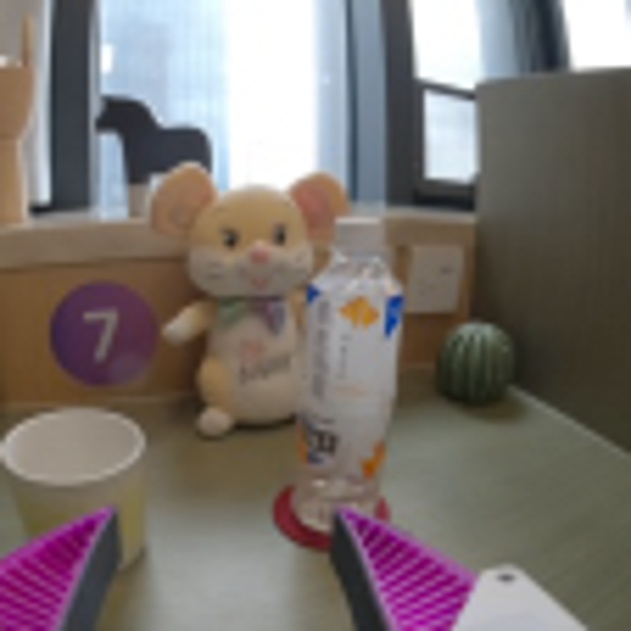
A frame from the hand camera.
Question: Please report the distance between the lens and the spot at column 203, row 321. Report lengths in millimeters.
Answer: about 465 millimeters

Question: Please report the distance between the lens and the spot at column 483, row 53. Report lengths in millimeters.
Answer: about 1284 millimeters

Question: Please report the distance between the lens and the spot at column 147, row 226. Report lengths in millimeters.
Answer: about 477 millimeters

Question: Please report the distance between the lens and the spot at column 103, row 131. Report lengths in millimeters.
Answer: about 513 millimeters

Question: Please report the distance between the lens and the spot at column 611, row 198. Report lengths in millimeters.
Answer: about 441 millimeters

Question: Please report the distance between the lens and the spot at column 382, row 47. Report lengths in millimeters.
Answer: about 1071 millimeters

